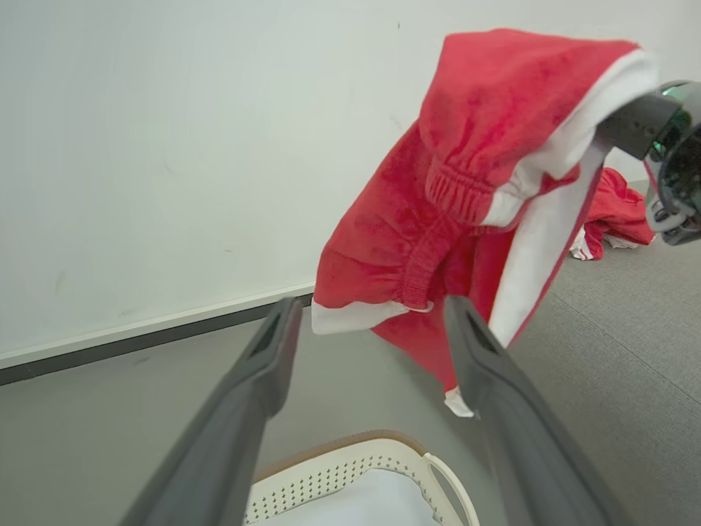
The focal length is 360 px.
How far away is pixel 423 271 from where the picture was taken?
17.9 cm

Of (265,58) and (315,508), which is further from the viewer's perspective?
(265,58)

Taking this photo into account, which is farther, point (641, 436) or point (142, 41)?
point (142, 41)

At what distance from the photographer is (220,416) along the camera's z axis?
2.72 inches

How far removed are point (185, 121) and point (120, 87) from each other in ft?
0.302

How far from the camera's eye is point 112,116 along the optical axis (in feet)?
1.707

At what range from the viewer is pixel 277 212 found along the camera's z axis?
722mm

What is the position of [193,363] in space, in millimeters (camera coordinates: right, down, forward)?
(-318, 204, 720)

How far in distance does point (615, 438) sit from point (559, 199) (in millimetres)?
410

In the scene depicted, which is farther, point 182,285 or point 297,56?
point 182,285

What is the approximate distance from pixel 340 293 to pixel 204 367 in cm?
62.8

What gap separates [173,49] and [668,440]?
793mm

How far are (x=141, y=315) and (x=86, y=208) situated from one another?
234mm

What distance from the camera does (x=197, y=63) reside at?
534mm

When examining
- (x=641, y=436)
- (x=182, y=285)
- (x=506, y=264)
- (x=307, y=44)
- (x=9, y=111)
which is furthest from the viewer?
(x=182, y=285)

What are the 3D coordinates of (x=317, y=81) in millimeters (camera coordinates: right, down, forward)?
(-56, -312, 625)

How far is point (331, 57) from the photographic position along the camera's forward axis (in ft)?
2.015

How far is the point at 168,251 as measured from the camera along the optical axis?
0.663 metres

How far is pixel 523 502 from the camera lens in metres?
0.055

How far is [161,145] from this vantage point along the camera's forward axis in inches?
22.40

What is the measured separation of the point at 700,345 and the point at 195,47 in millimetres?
766

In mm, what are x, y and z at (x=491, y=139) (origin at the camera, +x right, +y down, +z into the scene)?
(50, -44, 125)

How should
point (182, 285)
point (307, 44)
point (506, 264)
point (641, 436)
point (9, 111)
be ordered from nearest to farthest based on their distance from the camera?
1. point (506, 264)
2. point (641, 436)
3. point (9, 111)
4. point (307, 44)
5. point (182, 285)
